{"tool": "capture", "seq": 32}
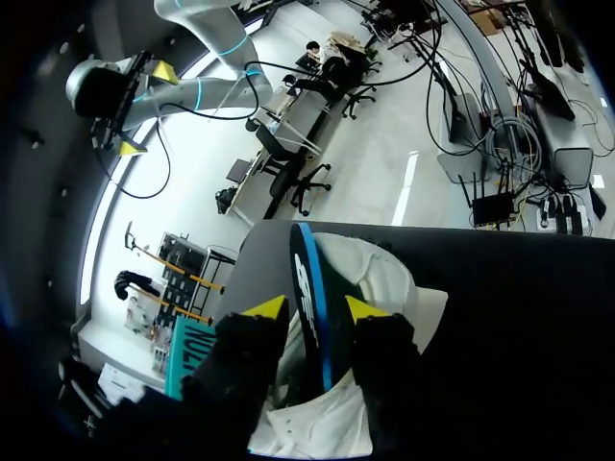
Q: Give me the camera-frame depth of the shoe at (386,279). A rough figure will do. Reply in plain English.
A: In camera coordinates, the shoe at (386,279) has a depth of 4 in.
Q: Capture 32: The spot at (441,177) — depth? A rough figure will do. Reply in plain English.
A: Measured from the camera, the spot at (441,177) is 40 in away.
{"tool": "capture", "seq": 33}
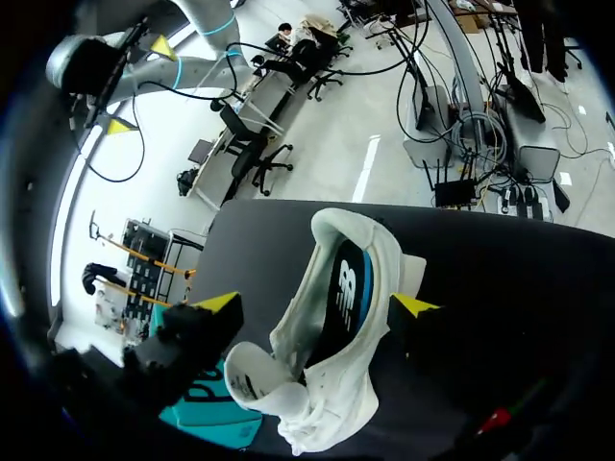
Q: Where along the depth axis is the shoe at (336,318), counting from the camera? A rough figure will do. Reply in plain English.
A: Looking through the camera, the shoe at (336,318) is about 7 in away.
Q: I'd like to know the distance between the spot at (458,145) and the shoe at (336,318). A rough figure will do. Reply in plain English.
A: The segment joining the spot at (458,145) and the shoe at (336,318) has a length of 37 in.
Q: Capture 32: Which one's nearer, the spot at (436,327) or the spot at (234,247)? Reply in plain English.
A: Of the spot at (436,327) and the spot at (234,247), nearest the camera position is the spot at (436,327).
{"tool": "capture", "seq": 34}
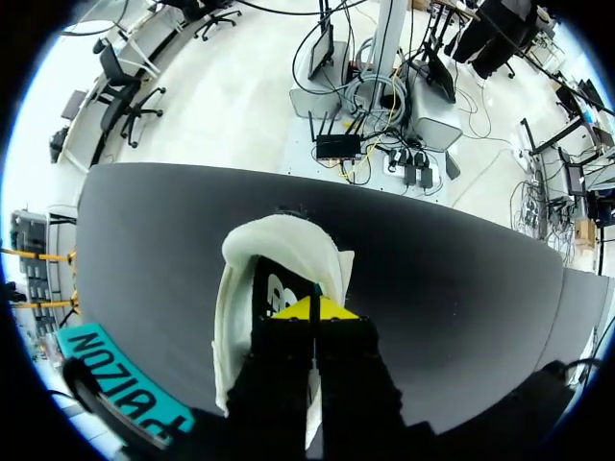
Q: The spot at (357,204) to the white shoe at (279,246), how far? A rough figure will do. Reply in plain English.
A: The spot at (357,204) and the white shoe at (279,246) sit about 4 in from each other.
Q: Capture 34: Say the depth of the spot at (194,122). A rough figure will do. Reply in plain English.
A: The estimated depth of the spot at (194,122) from the camera is 46 in.
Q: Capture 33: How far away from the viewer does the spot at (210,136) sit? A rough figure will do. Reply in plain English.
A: In camera coordinates, the spot at (210,136) has a depth of 106 in.
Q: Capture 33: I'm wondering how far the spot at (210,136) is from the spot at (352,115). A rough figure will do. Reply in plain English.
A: Measured point to point, the spot at (352,115) and the spot at (210,136) are 87 in apart.
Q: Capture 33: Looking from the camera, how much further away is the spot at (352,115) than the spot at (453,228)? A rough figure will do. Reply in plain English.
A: Relative to the camera, the spot at (352,115) is deeper than the spot at (453,228) by 62 in.
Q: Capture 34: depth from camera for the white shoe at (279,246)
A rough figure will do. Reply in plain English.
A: The range from the camera to the white shoe at (279,246) is 4 in.
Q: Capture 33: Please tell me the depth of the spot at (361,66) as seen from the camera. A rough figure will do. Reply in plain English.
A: The camera sees the spot at (361,66) at a depth of 84 in.
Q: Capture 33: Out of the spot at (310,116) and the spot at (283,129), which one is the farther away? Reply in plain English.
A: Depth comparison of the spot at (310,116) and the spot at (283,129): the farther is the spot at (283,129).
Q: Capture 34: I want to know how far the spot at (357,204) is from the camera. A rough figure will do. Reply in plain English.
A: Along the camera's viewing axis, the spot at (357,204) is 8 in out.
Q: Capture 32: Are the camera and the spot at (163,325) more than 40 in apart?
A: Yes
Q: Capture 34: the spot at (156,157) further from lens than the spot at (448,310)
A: Yes
